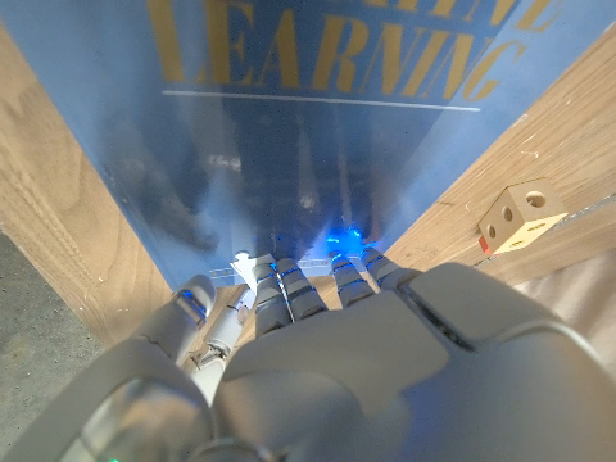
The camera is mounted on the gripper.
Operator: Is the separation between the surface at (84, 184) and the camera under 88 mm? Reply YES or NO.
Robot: NO
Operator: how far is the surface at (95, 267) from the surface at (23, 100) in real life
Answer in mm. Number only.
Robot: 205
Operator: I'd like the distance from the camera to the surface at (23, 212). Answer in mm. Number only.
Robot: 234
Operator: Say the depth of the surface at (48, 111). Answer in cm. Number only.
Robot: 16.7
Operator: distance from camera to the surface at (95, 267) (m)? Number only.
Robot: 0.319
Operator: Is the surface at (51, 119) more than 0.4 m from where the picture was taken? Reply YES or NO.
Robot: NO
